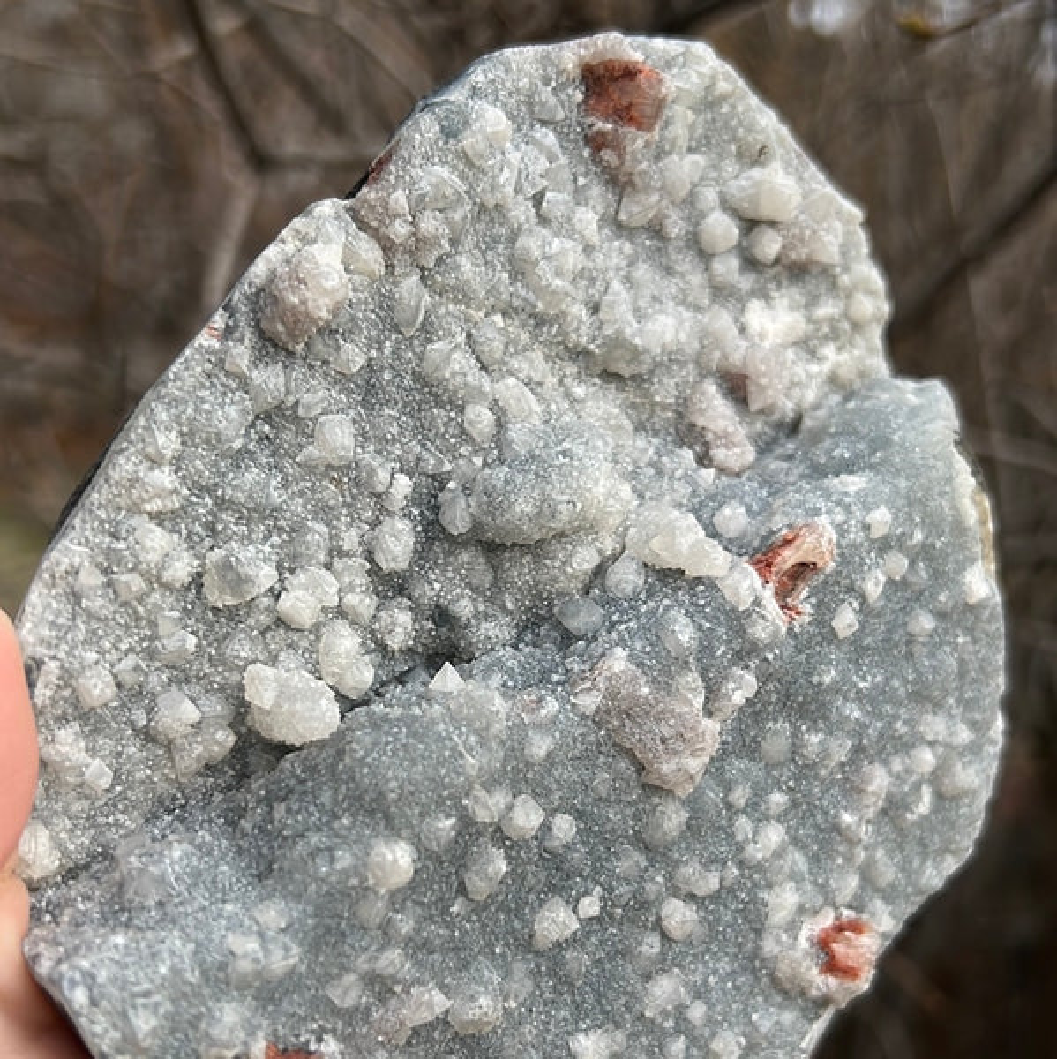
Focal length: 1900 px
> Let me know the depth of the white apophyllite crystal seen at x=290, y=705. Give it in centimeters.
18.3
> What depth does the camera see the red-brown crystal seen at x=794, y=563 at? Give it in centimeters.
19.6
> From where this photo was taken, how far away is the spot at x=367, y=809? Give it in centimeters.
18.1
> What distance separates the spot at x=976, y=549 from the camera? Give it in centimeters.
20.8
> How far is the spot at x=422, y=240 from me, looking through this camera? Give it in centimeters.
18.8
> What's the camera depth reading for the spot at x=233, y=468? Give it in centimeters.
18.3
